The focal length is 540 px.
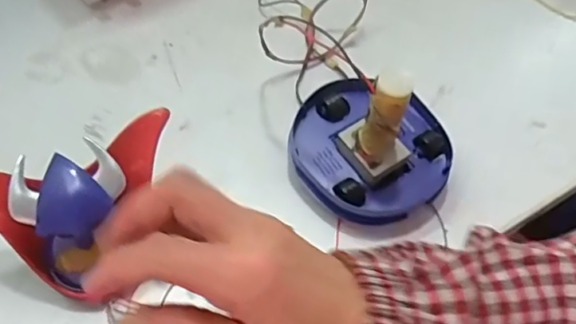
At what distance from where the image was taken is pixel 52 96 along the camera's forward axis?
0.423 m

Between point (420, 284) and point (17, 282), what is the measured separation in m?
0.246

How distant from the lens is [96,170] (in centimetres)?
31.3

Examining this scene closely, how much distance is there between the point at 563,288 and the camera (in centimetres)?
26.2

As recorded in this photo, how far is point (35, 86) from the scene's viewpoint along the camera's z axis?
1.410ft

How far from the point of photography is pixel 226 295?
216 millimetres

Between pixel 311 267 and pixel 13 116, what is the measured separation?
0.296 metres

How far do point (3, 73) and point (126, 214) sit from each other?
27.3cm

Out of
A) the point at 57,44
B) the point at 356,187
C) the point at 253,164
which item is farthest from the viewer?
the point at 57,44

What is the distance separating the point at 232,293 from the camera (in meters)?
0.215

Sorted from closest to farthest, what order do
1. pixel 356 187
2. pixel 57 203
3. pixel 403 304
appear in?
pixel 403 304, pixel 57 203, pixel 356 187

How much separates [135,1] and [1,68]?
129 mm

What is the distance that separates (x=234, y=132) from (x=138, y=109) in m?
0.080

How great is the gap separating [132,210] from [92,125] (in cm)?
19.3

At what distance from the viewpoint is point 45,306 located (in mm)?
329

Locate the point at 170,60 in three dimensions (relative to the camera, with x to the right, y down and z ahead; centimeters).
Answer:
(-9.8, -8.5, 45.0)

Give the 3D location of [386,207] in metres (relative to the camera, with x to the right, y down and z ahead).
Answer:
(0.064, 0.029, 0.352)

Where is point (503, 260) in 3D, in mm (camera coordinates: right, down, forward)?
(108, 50, 271)

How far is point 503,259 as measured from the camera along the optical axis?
0.889 ft

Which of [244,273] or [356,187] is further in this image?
[356,187]

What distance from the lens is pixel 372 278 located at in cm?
24.7

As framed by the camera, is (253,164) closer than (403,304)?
No

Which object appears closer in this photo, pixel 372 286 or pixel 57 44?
pixel 372 286
